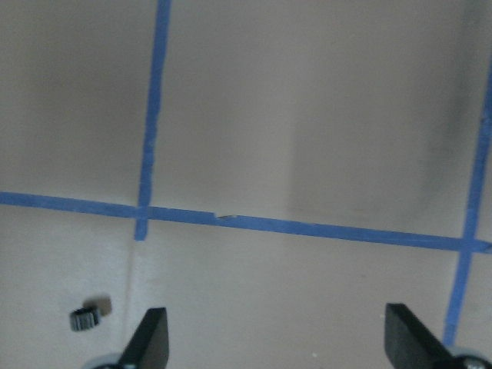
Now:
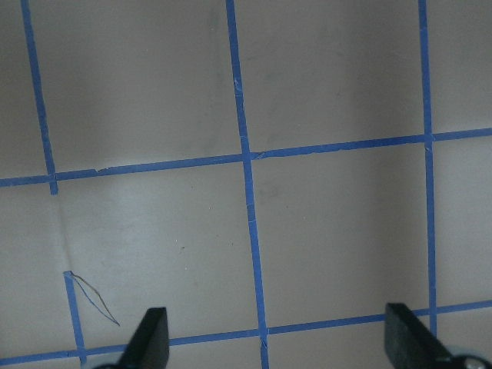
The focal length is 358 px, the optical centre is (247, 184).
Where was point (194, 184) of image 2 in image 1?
[367, 271]
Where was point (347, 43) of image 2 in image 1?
out of view
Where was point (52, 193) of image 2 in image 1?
[137, 237]
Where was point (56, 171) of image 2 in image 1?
[152, 204]
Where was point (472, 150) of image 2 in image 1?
out of view
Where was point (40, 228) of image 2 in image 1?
[103, 287]
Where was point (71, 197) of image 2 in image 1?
[165, 250]
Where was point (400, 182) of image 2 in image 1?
out of view
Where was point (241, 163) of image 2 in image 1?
[453, 254]
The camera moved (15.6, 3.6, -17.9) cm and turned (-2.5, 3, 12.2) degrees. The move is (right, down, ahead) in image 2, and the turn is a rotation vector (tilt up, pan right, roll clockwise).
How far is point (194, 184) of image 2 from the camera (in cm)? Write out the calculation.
In image 1: (367, 271)
Lens distortion: small
Without the rotation = (367, 271) rotated by (2.5, -3, -12.2) degrees = (359, 229)
Disparity in x = 359 − 194 = 165 px
Pixels from centre = 359 − 247 = 112 px
Depth = (focal length × move right − pixels from centre × move ahead) ÷ disparity = (358 × 15.6 − 112 × (-17.9)) ÷ 165 = (5584.8 − (-2004.8)) ÷ 165 = 7589.6 ÷ 165 = 46.0 cm
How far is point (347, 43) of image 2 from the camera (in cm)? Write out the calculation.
In image 1: out of view, so can't triangulate
Estimated depth ≈ 44.3 cm
